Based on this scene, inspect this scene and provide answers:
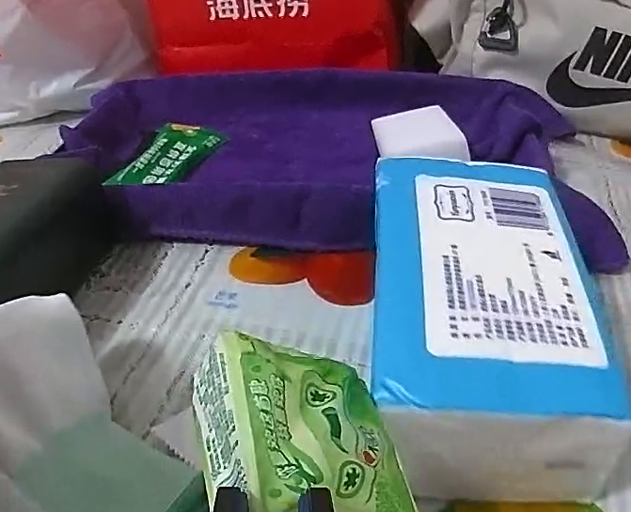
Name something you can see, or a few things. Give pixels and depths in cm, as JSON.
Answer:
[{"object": "glove", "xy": [17, 349], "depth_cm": 20.6}, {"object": "pale green cloth", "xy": [111, 489], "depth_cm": 18.7}, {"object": "green tissue pack", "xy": [308, 452], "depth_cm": 13.3}, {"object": "green sachet", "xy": [167, 156], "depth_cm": 41.3}, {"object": "blue tissue pack", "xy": [496, 320], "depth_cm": 19.1}]

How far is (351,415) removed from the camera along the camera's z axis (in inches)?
5.78

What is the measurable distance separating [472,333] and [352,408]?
0.058 m

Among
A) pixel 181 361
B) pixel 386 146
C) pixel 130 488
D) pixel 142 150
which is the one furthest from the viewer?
pixel 142 150

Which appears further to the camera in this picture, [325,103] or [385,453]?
[325,103]

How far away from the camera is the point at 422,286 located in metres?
0.207

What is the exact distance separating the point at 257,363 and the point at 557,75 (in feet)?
1.329

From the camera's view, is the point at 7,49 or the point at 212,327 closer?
the point at 212,327

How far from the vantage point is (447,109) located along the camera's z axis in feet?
1.524

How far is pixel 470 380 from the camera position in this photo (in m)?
0.172

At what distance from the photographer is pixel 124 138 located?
45.6 cm

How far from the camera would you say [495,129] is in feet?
1.327

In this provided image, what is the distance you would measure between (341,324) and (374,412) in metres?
0.128

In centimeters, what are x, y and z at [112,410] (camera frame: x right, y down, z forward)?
(-8.9, 6.6, 23.7)

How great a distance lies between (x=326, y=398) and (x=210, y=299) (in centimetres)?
16.0

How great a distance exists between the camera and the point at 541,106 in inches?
17.03

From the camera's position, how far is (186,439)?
222 millimetres

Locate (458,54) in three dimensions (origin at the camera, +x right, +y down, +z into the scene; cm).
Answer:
(12.5, -17.9, 47.7)
